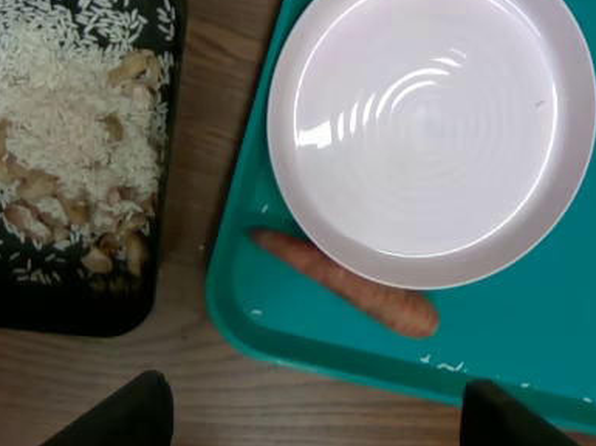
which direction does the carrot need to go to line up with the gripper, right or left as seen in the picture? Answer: Left.
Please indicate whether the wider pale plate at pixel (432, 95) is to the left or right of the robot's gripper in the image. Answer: Right.
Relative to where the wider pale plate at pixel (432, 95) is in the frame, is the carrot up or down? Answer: Down.
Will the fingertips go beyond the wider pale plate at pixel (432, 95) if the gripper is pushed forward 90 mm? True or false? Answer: False.
